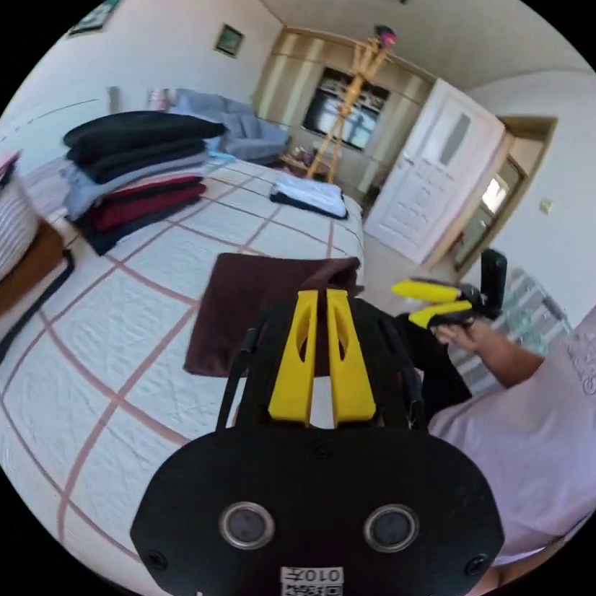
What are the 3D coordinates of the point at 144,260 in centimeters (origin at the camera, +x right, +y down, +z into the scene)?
(-31.0, -7.4, 33.9)

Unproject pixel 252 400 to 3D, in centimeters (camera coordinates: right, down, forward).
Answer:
(-1.7, 3.6, 6.7)

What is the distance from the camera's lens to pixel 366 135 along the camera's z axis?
8.969 feet

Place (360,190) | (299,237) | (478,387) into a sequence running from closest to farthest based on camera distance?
(299,237), (478,387), (360,190)

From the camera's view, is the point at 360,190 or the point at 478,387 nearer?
the point at 478,387

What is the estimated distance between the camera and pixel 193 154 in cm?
37.3

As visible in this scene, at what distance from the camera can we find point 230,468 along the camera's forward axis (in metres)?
0.04

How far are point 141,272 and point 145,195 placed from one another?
195 millimetres

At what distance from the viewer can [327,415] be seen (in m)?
0.25

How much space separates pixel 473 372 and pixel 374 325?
1.30 metres

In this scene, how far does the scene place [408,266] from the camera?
224.6 cm

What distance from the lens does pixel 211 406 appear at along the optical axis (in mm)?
218

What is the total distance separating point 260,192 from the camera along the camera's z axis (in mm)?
723

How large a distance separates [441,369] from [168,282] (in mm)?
648

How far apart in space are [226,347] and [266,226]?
15.26 inches

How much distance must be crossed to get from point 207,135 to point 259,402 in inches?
22.52

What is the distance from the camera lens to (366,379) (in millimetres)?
70

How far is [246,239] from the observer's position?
0.48 m

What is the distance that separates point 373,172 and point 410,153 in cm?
153.1

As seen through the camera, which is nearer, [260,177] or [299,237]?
[299,237]

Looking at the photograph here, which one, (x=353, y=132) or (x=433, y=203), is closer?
(x=433, y=203)

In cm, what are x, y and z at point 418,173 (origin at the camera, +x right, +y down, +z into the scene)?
(132.1, -138.8, 174.5)

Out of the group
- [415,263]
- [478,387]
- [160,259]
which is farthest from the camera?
[415,263]
